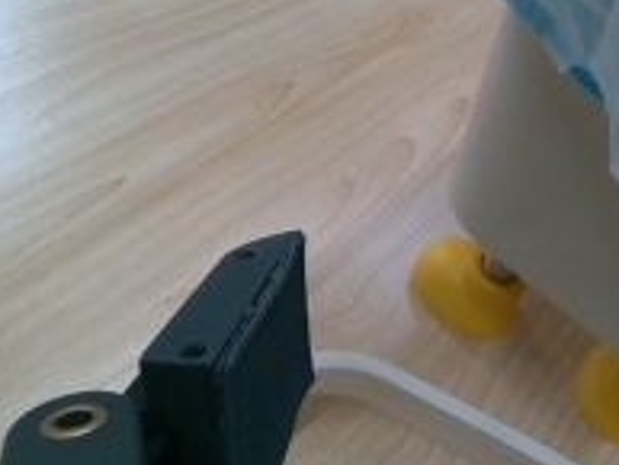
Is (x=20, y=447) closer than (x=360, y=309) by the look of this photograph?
Yes

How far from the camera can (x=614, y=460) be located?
248 millimetres

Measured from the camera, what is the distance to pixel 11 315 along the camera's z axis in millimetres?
262

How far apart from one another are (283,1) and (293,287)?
326 millimetres

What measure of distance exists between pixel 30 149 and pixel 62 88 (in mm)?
38

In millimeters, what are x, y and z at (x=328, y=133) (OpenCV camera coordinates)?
(11, -47, 336)

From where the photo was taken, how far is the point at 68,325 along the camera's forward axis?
262 mm

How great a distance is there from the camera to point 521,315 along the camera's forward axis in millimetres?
284

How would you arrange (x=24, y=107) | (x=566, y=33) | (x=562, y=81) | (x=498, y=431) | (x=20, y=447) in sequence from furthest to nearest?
(x=24, y=107)
(x=498, y=431)
(x=562, y=81)
(x=566, y=33)
(x=20, y=447)

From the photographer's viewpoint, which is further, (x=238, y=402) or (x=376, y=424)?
(x=376, y=424)

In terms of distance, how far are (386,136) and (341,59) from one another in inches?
2.23

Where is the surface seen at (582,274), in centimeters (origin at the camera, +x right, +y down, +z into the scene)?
(7.7, 1.2, 18.7)

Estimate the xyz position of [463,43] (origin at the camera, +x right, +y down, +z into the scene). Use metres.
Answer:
(0.089, -0.110, 0.395)

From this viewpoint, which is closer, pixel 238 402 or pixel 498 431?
pixel 238 402

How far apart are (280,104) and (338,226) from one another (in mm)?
76

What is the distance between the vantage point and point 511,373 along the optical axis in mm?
267

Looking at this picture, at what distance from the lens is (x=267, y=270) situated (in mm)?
92

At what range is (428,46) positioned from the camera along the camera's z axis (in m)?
0.389

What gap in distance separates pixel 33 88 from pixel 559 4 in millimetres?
268

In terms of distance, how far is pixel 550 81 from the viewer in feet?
0.545

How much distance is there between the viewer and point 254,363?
0.081m

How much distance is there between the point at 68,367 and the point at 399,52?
0.762ft

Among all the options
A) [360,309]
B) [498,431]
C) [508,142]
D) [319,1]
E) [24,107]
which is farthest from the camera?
[319,1]
